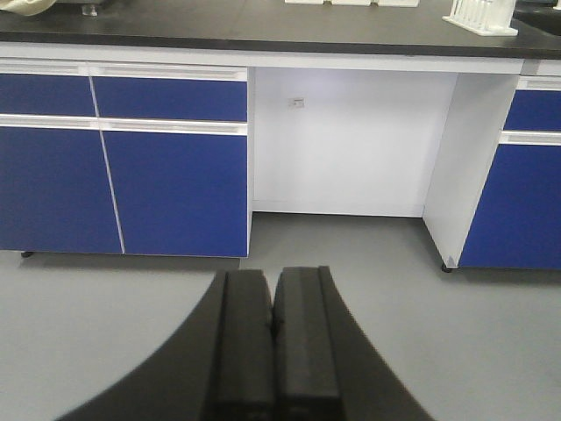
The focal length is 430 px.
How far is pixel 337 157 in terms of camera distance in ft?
5.063

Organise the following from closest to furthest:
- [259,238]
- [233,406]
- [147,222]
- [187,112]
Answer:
[233,406] < [187,112] < [147,222] < [259,238]

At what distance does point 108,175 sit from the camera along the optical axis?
120.8 centimetres

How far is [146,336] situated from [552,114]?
3.915ft

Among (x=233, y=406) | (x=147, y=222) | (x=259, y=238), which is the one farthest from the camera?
(x=259, y=238)

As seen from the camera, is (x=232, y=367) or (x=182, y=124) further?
(x=182, y=124)

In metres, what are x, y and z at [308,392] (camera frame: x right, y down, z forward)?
(0.006, 0.033, 0.072)

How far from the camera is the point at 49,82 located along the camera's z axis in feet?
3.523

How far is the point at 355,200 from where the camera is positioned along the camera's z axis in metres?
1.633

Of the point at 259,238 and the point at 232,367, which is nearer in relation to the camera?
the point at 232,367

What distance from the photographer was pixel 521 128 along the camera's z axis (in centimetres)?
110.0

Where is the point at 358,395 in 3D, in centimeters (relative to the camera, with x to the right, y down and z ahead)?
(1.4, 3.3, 7.0)

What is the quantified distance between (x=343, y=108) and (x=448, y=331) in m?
0.756

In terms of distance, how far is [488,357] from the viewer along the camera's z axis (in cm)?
114.9

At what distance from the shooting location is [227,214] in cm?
126.7

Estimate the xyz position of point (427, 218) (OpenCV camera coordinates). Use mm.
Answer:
(576, 99, 1598)

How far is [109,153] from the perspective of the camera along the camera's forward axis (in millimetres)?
1172

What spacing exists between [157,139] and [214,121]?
164mm

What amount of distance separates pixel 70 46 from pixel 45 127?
24.5cm

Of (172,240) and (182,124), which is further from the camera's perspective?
(172,240)

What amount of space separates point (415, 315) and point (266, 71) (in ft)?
2.878

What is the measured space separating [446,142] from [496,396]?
76.4 centimetres

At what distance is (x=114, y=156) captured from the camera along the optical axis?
3.860 feet
